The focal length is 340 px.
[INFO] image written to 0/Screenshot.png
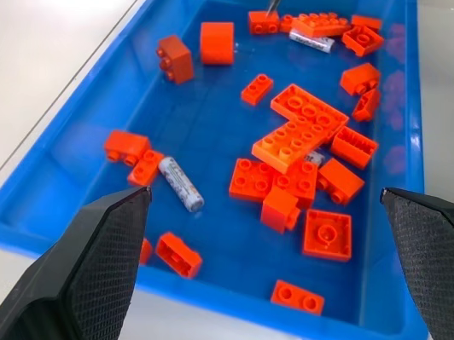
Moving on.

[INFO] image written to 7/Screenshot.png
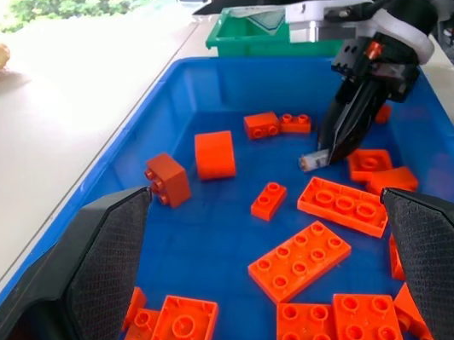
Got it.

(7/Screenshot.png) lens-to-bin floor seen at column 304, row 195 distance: 24 centimeters
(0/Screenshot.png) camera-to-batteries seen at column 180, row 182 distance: 24 centimeters
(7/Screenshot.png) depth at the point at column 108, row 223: 7 centimeters
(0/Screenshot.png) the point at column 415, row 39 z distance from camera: 26 centimeters
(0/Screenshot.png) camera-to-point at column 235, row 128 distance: 28 centimeters
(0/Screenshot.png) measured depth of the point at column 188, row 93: 31 centimeters
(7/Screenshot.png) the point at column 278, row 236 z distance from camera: 23 centimeters
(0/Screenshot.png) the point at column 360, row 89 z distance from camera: 29 centimeters
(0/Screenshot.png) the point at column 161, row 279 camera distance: 16 centimeters
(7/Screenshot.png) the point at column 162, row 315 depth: 18 centimeters
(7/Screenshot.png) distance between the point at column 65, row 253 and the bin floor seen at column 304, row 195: 20 centimeters
